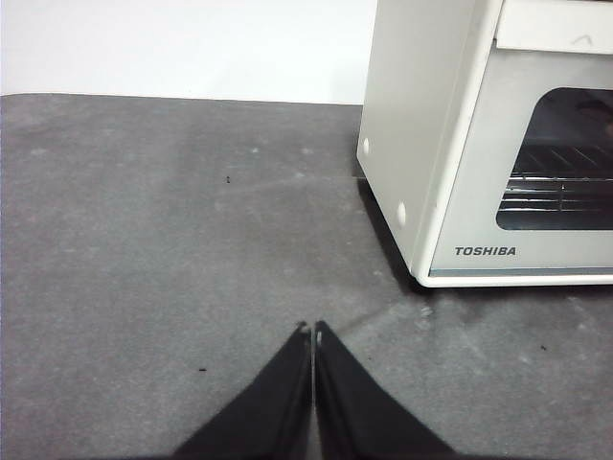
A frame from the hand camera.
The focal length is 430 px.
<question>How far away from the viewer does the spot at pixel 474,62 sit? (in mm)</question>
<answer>209 millimetres</answer>
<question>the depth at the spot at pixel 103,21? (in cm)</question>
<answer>59.1 centimetres</answer>
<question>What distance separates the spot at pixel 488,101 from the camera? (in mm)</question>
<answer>221 millimetres</answer>
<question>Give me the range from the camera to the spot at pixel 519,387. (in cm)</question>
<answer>25.7 centimetres</answer>
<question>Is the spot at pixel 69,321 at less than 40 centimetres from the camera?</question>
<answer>Yes</answer>
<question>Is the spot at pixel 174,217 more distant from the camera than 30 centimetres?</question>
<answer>Yes</answer>
